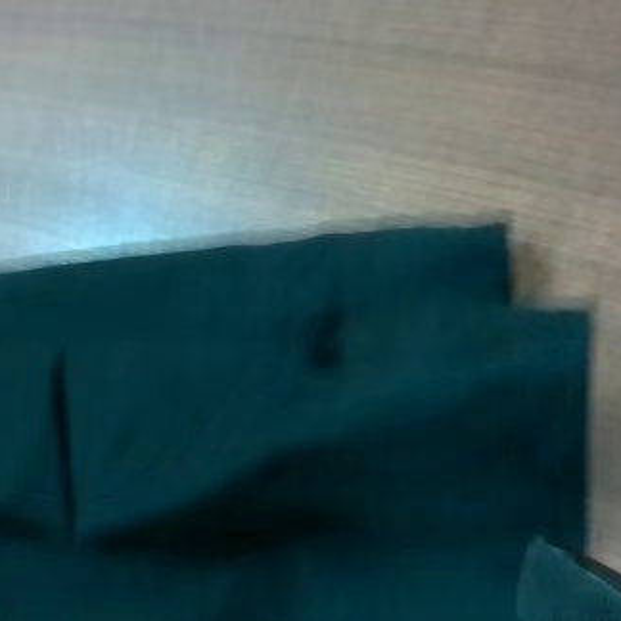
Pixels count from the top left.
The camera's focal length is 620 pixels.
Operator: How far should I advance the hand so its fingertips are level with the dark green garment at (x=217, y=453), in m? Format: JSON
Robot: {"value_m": 0.111}
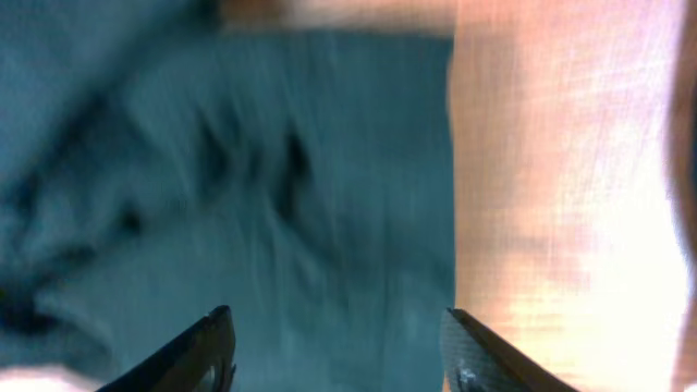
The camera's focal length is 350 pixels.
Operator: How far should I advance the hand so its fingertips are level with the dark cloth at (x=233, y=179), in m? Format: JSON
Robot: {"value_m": 0.083}
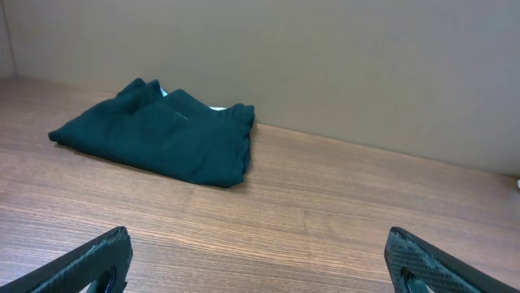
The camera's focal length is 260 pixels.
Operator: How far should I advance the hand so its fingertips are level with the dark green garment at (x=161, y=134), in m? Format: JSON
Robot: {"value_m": 0.325}
